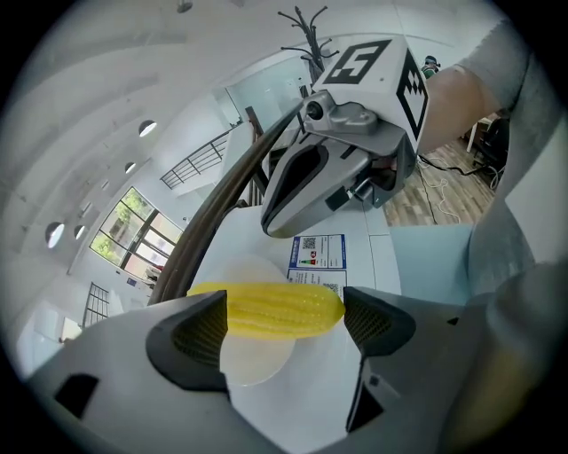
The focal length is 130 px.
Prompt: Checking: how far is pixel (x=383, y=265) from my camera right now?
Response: 13.5 centimeters

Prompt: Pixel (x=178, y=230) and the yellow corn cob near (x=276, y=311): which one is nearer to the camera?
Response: The yellow corn cob near (x=276, y=311)

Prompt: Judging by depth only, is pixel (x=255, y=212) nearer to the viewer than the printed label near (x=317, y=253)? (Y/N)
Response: N

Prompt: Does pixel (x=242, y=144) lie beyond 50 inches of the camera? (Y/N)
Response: Y

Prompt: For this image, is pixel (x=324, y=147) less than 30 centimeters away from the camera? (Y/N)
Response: Y

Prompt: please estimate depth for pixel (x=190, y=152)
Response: 388.0 centimeters

